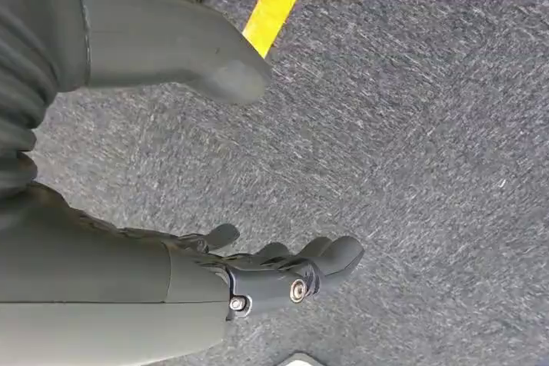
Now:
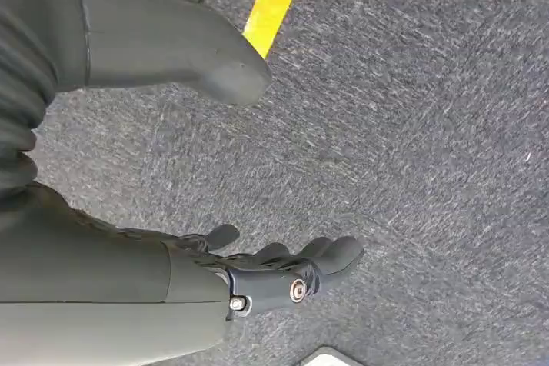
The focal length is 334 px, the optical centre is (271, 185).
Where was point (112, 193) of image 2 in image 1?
[97, 189]
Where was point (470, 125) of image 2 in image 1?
[451, 149]
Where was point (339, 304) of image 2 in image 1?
[316, 312]
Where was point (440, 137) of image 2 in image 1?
[422, 158]
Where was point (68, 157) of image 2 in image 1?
[54, 150]
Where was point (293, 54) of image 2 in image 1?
[286, 67]
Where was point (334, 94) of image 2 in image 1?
[324, 109]
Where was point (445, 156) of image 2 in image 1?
[426, 176]
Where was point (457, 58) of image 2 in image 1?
[442, 85]
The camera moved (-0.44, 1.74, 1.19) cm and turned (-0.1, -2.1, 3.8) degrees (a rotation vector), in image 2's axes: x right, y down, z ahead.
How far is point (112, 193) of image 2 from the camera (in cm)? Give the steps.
Match in image 1: (97, 189)
Lens distortion: small
Without the rotation = (97, 189) rotated by (0.1, 2.1, -3.8) degrees = (113, 199)
Parallax in y = 199 − 193 = 6 px, too small to triangulate
Estimated depth ≈ 94.0 cm
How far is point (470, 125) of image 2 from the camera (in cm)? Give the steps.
Match in image 1: (451, 149)
Lens distortion: small
Without the rotation = (451, 149) rotated by (0.1, 2.1, -3.8) degrees = (464, 135)
Parallax in y = 135 − 125 = 10 px
Pixels from centre = 135 − 185 = -50 px
Depth = (focal length × move down − pixels from centre × move ahead) ÷ parallax = (334 × 1.74 − (-50) × 1.19) ÷ 10 = (581.16 − (-59.5)) ÷ 10 = 640.66 ÷ 10 = 64.1 cm
